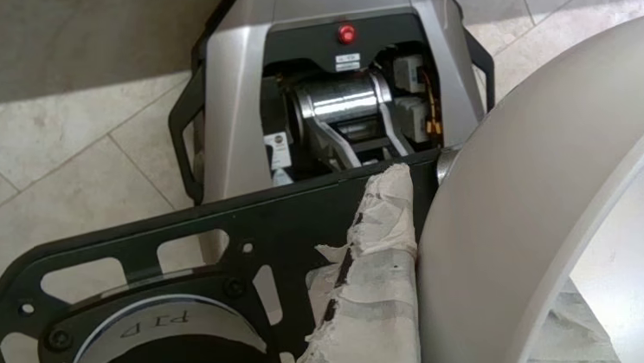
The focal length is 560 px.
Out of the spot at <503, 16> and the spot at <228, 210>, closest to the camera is the spot at <228, 210>.
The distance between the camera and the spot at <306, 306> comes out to 0.30 meters.
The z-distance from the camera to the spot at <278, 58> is 0.89 meters.
